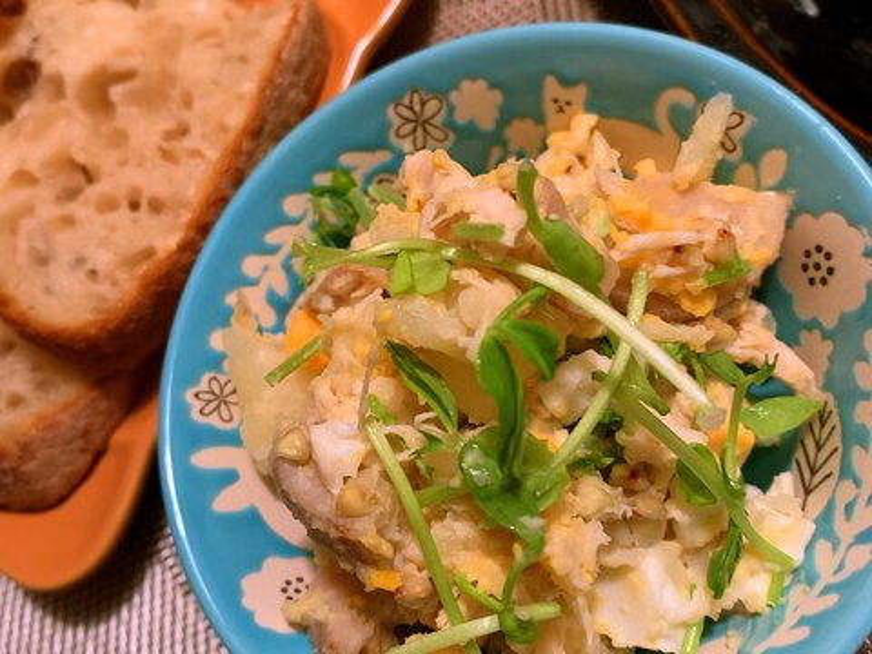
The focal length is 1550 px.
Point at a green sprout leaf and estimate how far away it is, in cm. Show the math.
Location: (504, 398)
Endpoints: (489, 331), (516, 475)
Size in pixels = √((516 - 489)² + (475 - 331)²) = 147 px
Actual size ≈ 2.6 cm
Distance = focal length · actual size / size in pixels = 1550 · 2.6 / 147 = 27.4 cm
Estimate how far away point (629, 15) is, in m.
0.391
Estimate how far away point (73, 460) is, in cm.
38.2
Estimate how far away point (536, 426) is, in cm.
29.5
